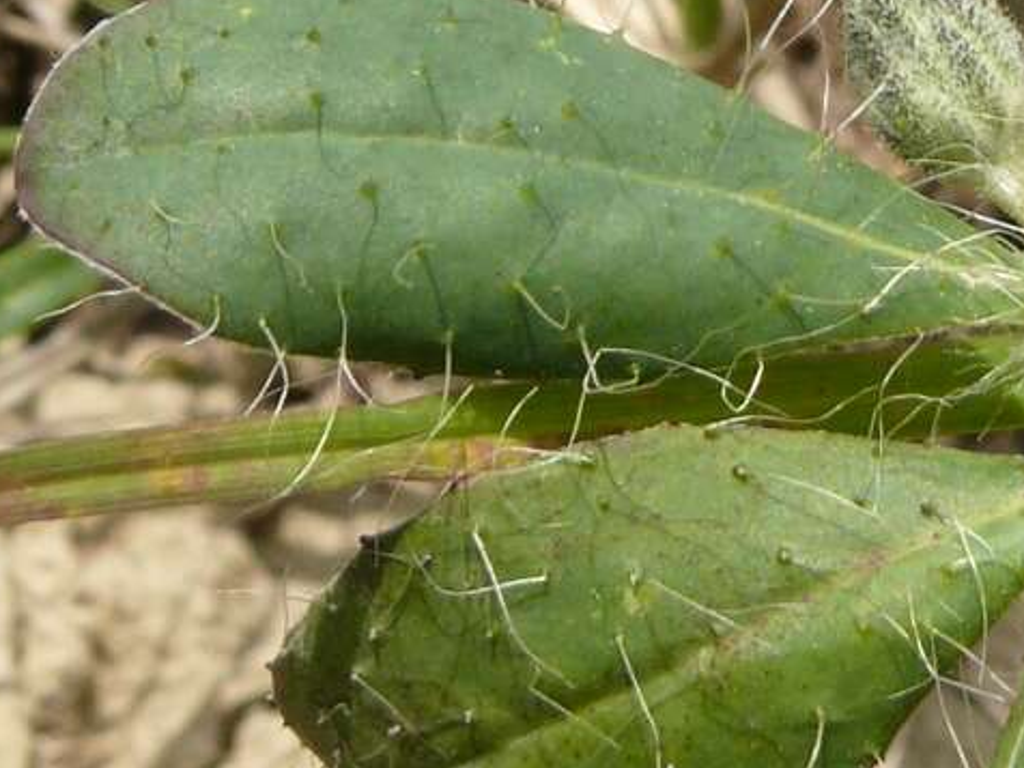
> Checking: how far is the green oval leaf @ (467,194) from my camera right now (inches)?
approximately 5.9 inches
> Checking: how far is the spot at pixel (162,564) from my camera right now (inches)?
approximately 8.6 inches
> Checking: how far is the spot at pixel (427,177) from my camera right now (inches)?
approximately 5.9 inches
